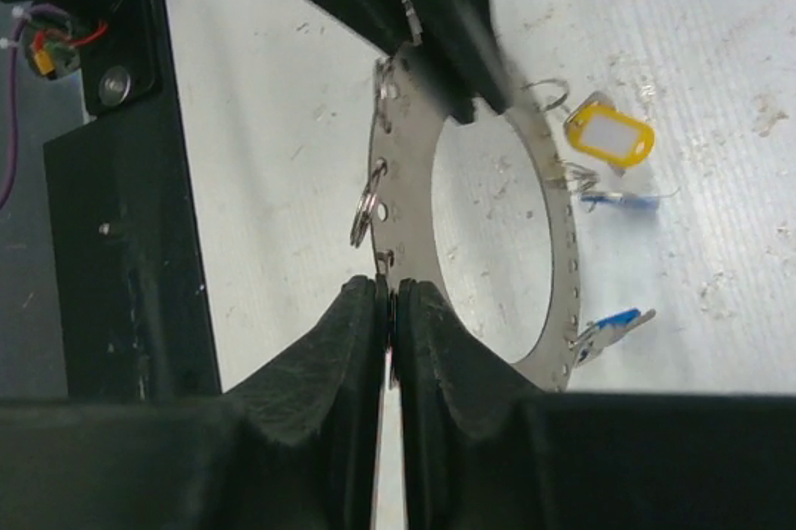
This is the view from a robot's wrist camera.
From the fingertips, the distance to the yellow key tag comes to 9 inches.
